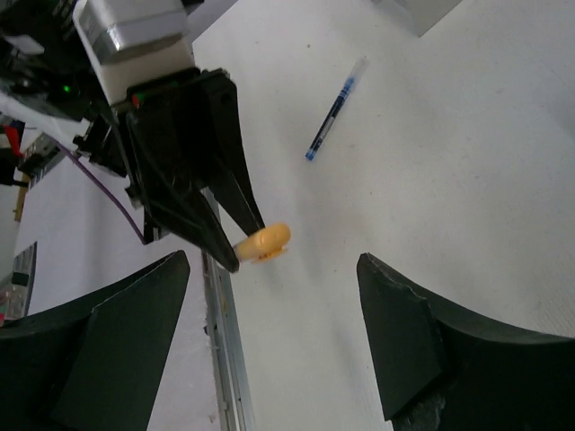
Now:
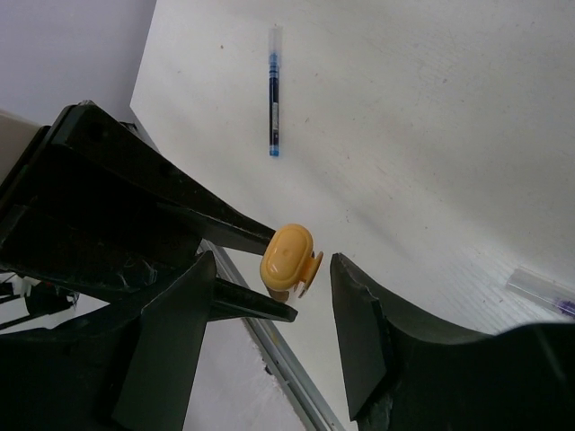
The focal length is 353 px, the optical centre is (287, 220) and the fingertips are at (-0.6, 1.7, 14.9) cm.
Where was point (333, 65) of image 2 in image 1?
[396, 117]
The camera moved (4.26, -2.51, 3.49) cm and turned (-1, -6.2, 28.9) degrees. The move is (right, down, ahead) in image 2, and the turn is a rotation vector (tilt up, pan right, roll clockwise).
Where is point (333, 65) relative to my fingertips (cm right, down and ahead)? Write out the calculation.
Same point in image 1: (396, 117)
Lens distortion: small
Without the rotation = (396, 117) rotated by (1, 6.2, -28.9) degrees = (370, 56)
Shift in x = 370 − 333 = 37 px
Pixels from centre = 370 − 287 = 83 px
Depth = (focal length × move right − pixels from centre × move ahead) / shift = (353 × 4.26 − 83 × 3.49) / 37 = (1503.78 − 289.67) / 37 = 1214.11 / 37 = 32.8 cm
Right of the camera = (x − centre x) × depth / focal length = (333 − 287) × 32.8 / 353 = 4.3 cm
Down from the camera = (y − centre y) × depth / focal length = (65 − 220) × 32.8 / 353 = -14.4 cm
Offset = (right, down, depth) − fingertips = (4.3, -14.4, 32.8) − (-0.6, 1.7, 14.9) = (4.9, -16.1, 17.9) cm
Between the fingers? no
